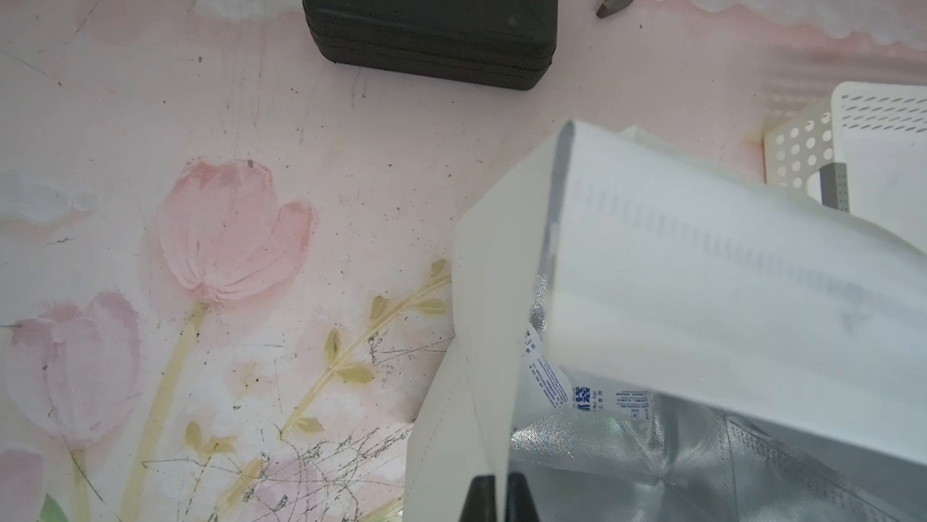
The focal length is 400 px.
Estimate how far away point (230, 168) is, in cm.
31.4
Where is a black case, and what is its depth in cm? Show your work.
Location: (439, 3)
Edge pixels: (304, 8), (556, 8)
Size in the image = 556 - 304 = 252 px
Physical size ≈ 18.3 cm
Depth = focal length · physical size / size in the image = 400 · 18.3 / 252 = 29.0 cm
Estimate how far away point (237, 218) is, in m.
0.313
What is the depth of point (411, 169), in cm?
34.1
